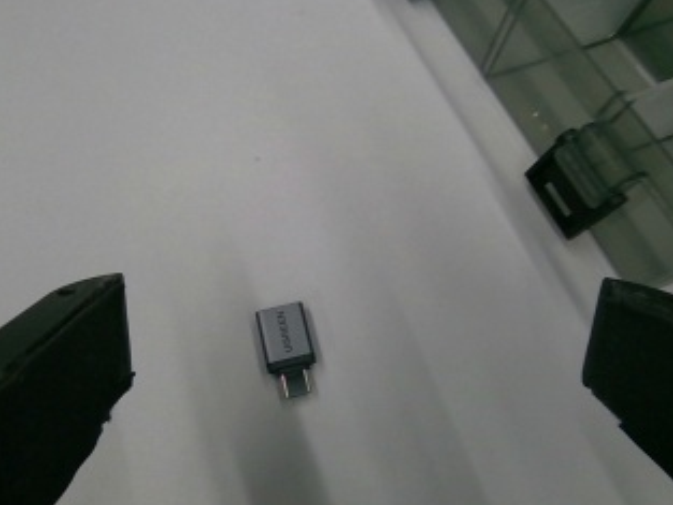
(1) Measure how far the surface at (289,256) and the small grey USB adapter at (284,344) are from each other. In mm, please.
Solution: Around 31 millimeters
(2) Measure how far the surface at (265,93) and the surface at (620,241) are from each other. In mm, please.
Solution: Around 131 millimeters
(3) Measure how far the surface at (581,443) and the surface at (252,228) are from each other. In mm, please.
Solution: Around 117 millimeters
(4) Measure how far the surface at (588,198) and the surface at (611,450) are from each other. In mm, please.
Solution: Around 72 millimeters
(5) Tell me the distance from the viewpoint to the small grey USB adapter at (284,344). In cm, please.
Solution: Around 13.5 centimeters
